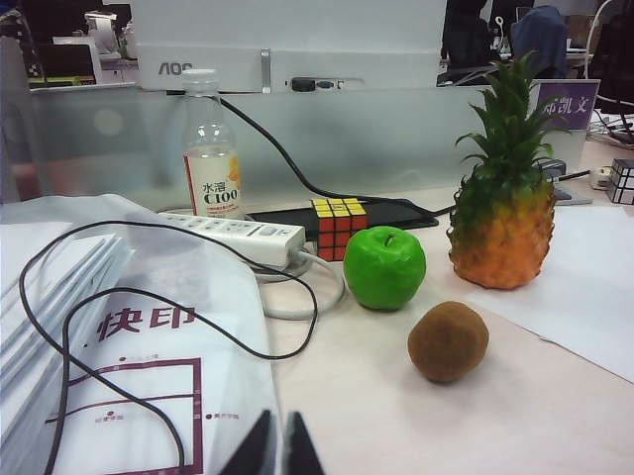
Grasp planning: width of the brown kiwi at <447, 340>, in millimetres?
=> Probably around 62 mm.
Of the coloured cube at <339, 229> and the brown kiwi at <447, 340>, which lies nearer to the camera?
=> The closer one is the brown kiwi.
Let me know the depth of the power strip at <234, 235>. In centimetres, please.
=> Maybe 48.8 cm.
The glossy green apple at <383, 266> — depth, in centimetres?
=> The camera is 39.8 cm from the glossy green apple at <383, 266>.
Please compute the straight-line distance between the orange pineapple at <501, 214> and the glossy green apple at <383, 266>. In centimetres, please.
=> 12.6 cm
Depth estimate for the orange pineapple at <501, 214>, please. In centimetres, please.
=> The depth is 42.3 cm.
